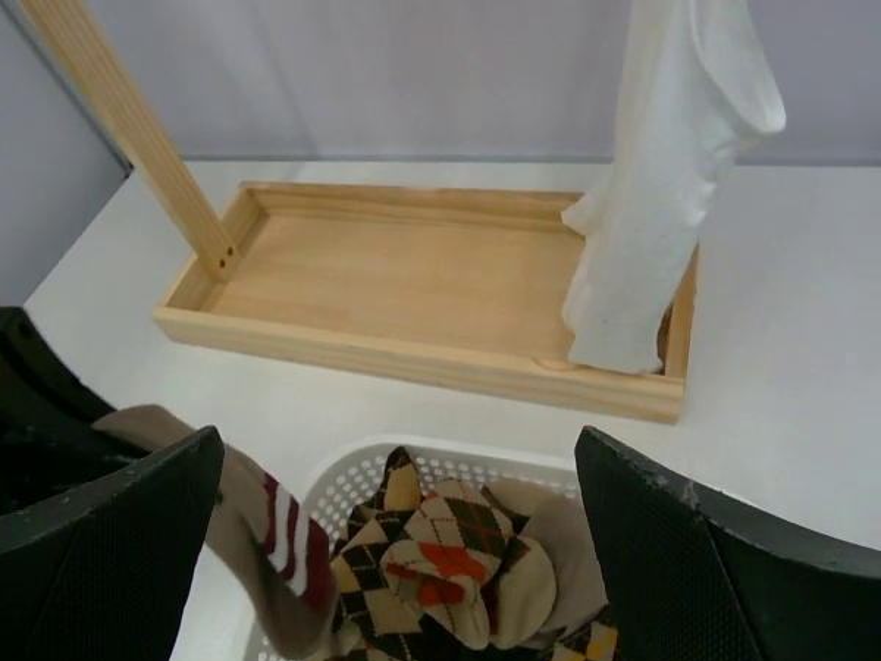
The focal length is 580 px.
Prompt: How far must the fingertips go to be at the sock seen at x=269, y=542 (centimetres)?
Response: 17 cm

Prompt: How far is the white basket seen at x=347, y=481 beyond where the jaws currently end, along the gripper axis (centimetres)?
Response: 14 cm

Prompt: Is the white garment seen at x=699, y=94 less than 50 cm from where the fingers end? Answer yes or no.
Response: Yes

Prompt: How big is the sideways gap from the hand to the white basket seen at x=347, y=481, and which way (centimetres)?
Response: 5 cm left

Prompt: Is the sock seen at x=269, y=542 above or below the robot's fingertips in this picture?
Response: Below

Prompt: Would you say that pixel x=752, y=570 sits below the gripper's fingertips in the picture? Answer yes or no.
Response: Yes

